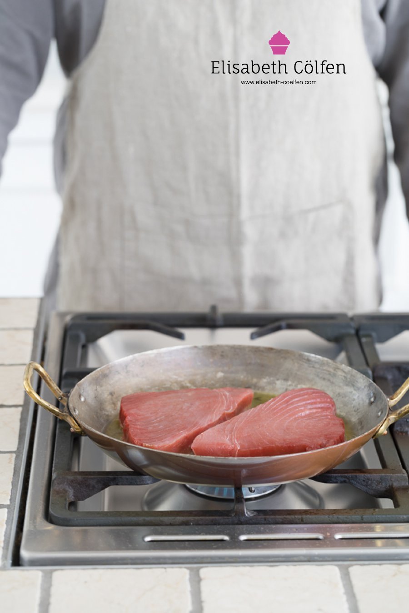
- How far into the scene is the pan rim seen at x=229, y=458, counting from the camera in inches? Answer in a sentence.
- The pan rim seen at x=229, y=458 has a depth from the camera of 34.5 inches.
- How far off is the burner cap seen at x=230, y=491 from whoever took this picture in inches? Answer in a sentence.
- The burner cap seen at x=230, y=491 sits 38.3 inches from the camera.
- the depth at point x=179, y=433 in inches? Tell me briefly.
- The z-distance from the camera to point x=179, y=433 is 37.7 inches.
- Can you tell how far the raw tuna steak seen at x=276, y=428 is from the camera in inches? Answer in a sentence.
- Judging by eye, the raw tuna steak seen at x=276, y=428 is 37.8 inches from the camera.
- The brass handle seen at x=52, y=389 is how far from the camera in inches? Answer in a sentence.
- The estimated depth of the brass handle seen at x=52, y=389 from the camera is 38.6 inches.
- The pan rim seen at x=229, y=458 and the raw tuna steak seen at x=276, y=428: distance in inches? Answer in a sentence.
- The raw tuna steak seen at x=276, y=428 lies at a distance from the pan rim seen at x=229, y=458 of about 3.8 inches.
- Could you work out the distance between the burner cap seen at x=230, y=491 and the brass handle seen at x=52, y=389 in inches? Answer in a sentence.
- The real-world distance between the burner cap seen at x=230, y=491 and the brass handle seen at x=52, y=389 is approximately 7.1 inches.
